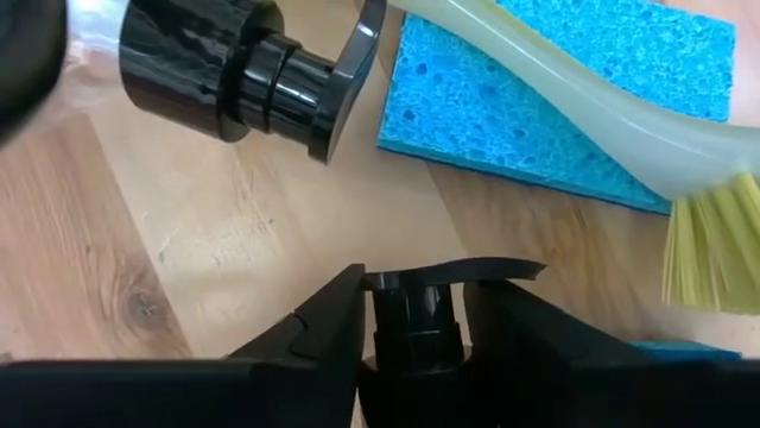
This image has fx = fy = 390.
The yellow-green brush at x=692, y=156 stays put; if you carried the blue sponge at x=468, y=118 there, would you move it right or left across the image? right
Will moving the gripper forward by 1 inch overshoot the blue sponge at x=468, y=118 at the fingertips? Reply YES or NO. YES
